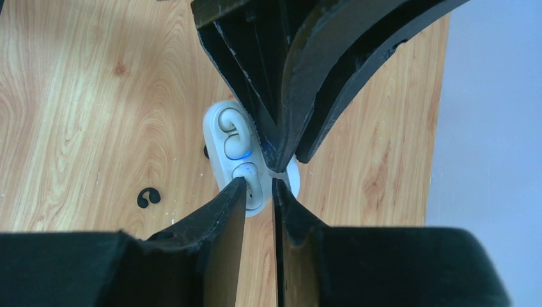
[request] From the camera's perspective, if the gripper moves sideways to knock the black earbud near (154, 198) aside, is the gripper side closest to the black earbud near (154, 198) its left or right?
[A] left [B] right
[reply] A
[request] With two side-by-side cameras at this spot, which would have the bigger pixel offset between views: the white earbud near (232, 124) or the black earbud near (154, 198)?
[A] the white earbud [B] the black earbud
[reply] A
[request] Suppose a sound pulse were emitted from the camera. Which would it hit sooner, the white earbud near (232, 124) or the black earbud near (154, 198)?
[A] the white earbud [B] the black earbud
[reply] A
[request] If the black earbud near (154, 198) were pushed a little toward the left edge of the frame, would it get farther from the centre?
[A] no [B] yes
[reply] B
